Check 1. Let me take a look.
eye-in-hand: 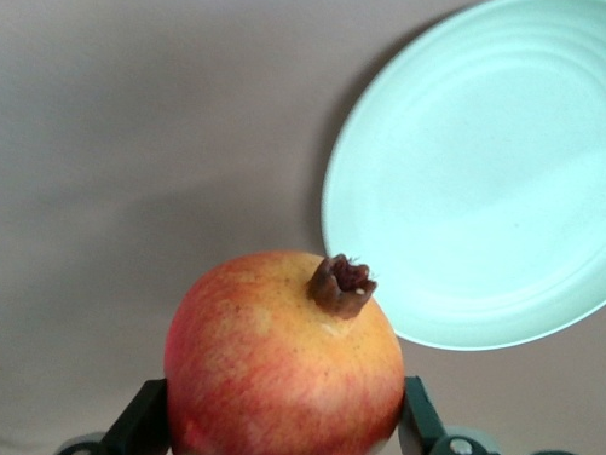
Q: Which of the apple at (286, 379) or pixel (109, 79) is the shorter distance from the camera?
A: apple at (286, 379)
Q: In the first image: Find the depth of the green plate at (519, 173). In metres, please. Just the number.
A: 0.281
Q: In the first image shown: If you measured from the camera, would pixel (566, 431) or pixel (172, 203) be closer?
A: pixel (172, 203)
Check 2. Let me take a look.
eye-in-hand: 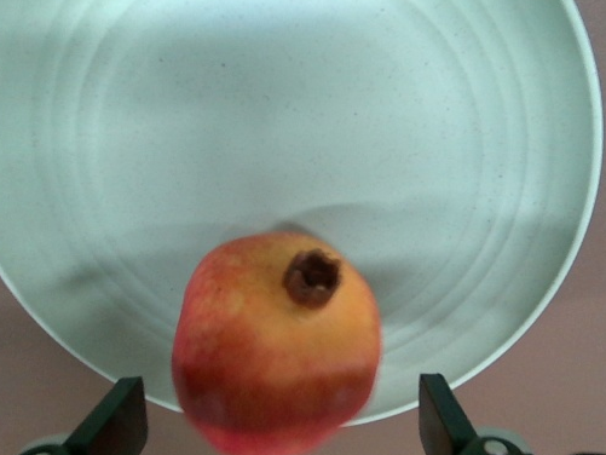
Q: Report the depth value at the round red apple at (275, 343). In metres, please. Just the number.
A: 0.155
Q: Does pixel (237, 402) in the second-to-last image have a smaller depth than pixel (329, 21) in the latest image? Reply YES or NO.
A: YES
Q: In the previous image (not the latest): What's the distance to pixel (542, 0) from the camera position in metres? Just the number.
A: 0.221
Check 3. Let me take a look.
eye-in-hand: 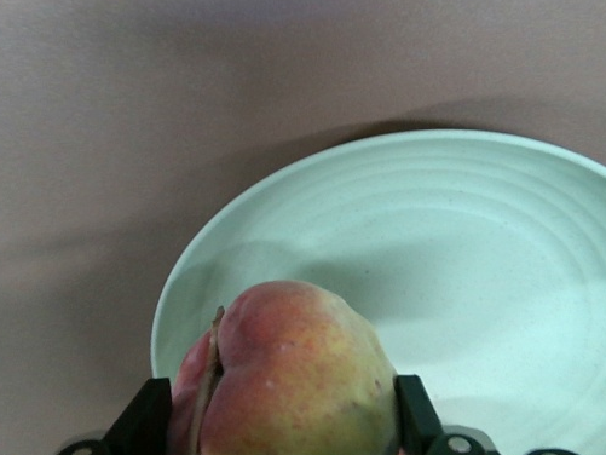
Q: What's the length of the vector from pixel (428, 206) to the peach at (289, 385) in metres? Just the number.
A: 0.085
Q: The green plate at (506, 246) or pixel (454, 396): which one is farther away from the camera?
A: pixel (454, 396)
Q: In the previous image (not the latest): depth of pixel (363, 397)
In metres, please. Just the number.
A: 0.170
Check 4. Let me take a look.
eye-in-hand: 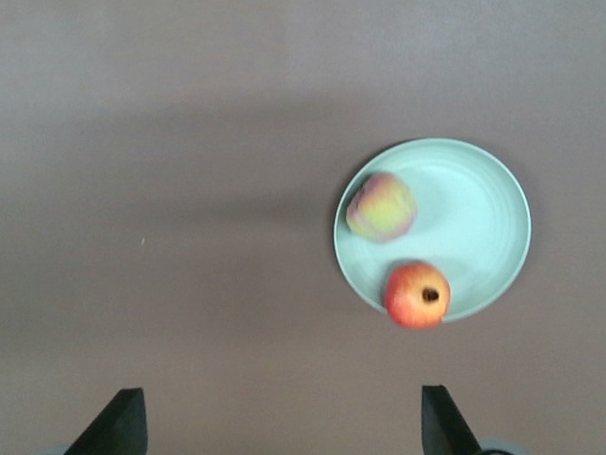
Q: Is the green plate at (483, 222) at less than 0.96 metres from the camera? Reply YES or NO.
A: YES
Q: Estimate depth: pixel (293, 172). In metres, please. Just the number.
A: 0.559
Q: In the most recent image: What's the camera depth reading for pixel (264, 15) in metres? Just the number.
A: 0.507
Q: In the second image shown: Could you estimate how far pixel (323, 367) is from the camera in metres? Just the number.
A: 0.158
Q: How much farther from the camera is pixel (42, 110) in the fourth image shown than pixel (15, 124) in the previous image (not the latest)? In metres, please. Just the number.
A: 0.399
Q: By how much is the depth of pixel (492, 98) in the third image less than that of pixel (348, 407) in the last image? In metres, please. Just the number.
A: 0.496
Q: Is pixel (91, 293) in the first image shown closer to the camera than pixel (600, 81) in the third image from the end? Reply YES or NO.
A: NO
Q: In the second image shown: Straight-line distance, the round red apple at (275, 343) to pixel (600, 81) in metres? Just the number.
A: 0.145
